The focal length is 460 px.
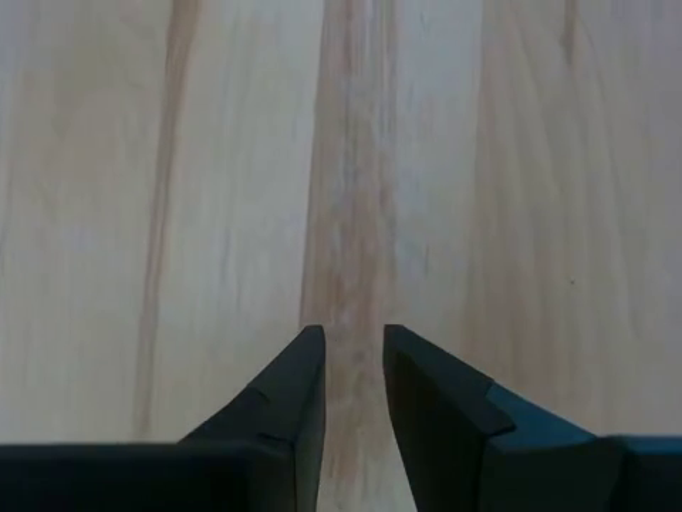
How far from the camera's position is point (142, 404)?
132mm

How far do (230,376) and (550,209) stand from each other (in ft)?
0.34

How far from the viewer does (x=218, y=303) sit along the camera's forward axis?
0.441 ft

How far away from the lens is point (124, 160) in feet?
0.45

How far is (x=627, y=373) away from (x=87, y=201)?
165 millimetres

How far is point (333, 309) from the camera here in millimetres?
134

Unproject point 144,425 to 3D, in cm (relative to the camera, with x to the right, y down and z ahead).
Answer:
(-5.9, 5.0, 13.1)

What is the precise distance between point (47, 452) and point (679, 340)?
154 millimetres

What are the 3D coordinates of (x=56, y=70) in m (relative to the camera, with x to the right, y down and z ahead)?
(-0.091, -0.059, 0.140)

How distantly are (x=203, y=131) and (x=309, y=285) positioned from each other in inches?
2.24

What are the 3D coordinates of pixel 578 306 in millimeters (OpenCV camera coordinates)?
(67, 14, 135)

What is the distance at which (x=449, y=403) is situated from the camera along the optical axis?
68 millimetres

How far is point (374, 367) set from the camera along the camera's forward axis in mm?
133

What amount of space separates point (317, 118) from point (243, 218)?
0.04 metres

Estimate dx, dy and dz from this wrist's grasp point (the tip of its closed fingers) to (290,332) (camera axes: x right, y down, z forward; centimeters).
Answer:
(-1.6, 0.2, 2.4)

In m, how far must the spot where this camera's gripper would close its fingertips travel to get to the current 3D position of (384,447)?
0.04

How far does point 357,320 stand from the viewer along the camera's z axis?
13.4cm

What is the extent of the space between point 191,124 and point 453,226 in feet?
0.28

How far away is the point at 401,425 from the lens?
91 millimetres

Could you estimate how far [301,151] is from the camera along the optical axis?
5.43 inches

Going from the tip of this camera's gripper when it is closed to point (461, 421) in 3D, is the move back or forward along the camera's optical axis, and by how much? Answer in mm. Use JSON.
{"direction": "back", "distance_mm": 45}

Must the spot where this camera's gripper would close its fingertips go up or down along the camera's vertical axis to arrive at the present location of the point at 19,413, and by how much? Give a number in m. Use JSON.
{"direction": "down", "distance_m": 0.027}
